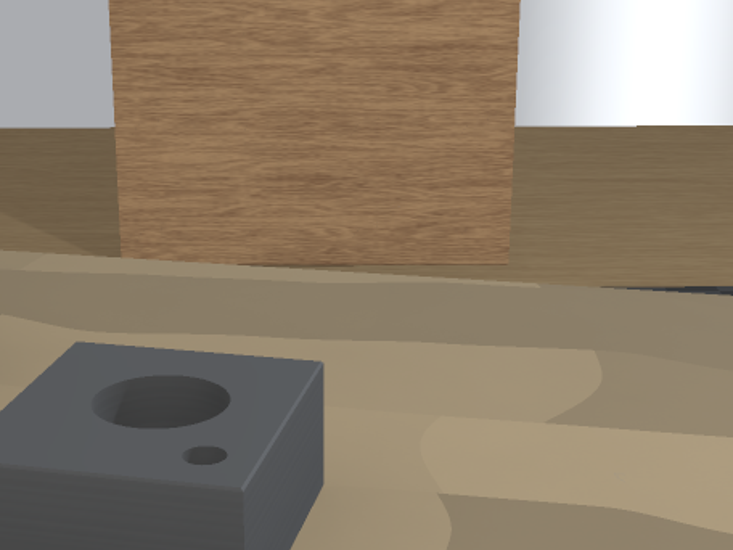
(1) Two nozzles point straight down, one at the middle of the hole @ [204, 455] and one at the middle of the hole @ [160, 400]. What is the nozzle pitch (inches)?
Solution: 1.1 inches.
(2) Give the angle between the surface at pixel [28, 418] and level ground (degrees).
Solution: 0°.
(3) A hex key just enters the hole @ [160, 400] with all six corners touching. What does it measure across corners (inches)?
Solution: 1.1 inches.
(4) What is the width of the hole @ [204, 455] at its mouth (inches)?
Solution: 0.3 inches.
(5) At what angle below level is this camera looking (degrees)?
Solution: 18°.
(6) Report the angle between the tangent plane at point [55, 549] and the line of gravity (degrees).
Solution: 0°.
